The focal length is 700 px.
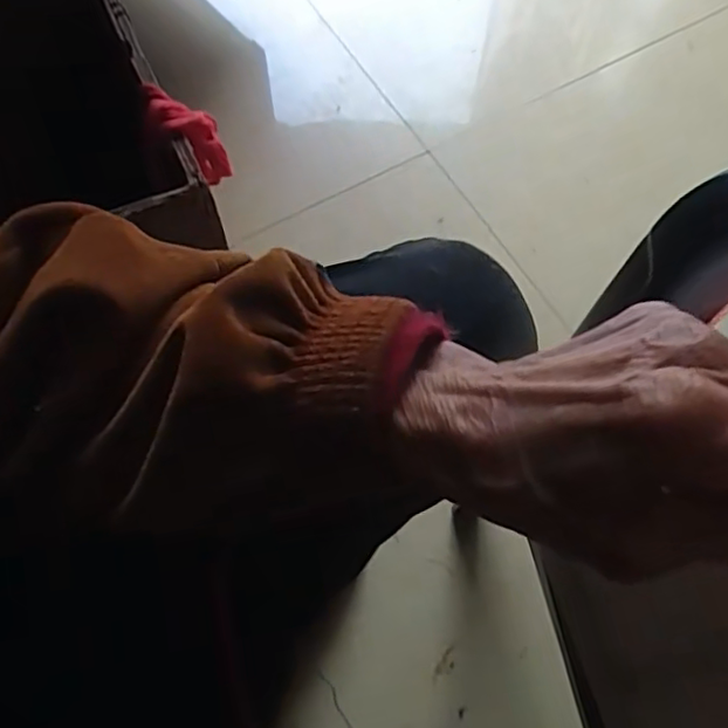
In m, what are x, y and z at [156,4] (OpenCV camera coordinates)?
(-0.319, -0.552, 1.076)

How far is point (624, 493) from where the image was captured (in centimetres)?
17.3

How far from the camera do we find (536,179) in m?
0.991

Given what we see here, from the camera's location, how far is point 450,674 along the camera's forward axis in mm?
661

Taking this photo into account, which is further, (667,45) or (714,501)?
(667,45)

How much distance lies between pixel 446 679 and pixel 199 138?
52.2 centimetres

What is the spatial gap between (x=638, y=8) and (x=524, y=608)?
1438mm

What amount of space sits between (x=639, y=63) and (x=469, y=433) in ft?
3.131

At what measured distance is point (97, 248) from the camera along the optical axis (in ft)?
0.779

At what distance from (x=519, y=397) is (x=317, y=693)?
0.549 meters

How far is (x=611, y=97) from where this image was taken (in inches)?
38.26

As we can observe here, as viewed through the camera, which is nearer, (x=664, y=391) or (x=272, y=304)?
(x=664, y=391)

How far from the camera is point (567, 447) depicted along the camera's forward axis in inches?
7.08

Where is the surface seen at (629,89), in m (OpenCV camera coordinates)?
(0.364, -0.377, 0.963)

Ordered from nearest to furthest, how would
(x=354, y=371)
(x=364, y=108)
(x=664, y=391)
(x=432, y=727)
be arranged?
(x=664, y=391), (x=354, y=371), (x=432, y=727), (x=364, y=108)

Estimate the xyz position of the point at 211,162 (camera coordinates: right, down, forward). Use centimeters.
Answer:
(-11.8, -15.6, 54.3)

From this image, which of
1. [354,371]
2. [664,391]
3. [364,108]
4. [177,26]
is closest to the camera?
[664,391]

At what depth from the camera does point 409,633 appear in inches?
26.51

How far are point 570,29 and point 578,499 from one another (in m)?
1.853

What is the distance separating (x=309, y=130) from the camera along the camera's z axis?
0.981m

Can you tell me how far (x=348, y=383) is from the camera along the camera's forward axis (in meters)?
0.208

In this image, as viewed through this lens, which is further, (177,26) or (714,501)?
(177,26)

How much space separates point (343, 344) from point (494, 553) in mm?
540
